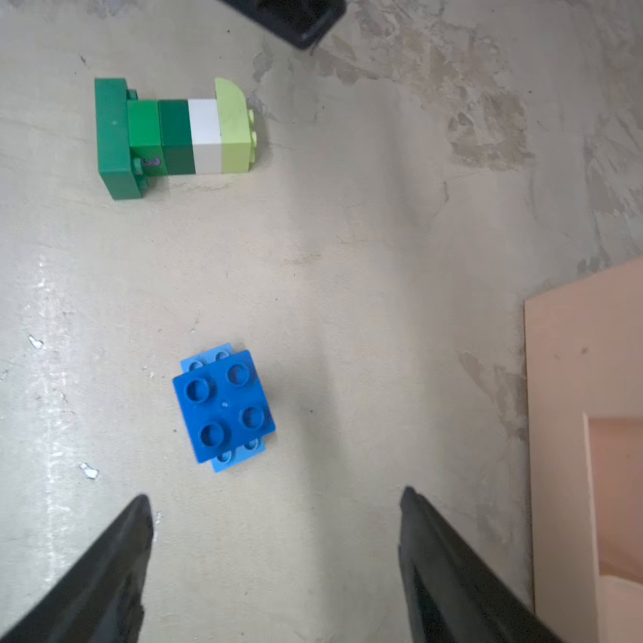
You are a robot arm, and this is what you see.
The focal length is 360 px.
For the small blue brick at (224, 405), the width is 3.1 cm.
